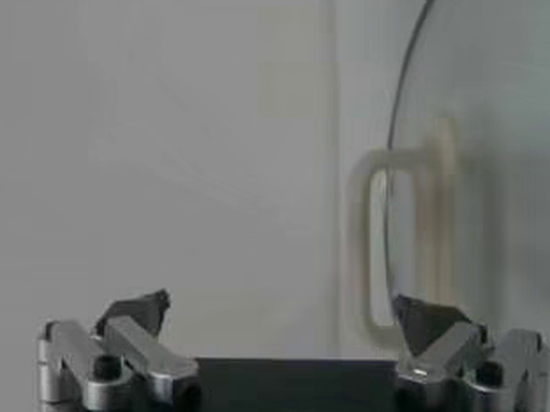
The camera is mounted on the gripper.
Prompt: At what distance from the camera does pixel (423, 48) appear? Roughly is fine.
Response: approximately 326 millimeters

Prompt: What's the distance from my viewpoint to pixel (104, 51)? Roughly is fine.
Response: approximately 505 millimeters

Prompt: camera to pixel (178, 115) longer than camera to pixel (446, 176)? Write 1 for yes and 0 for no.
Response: 1

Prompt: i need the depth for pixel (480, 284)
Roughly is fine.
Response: approximately 267 millimeters

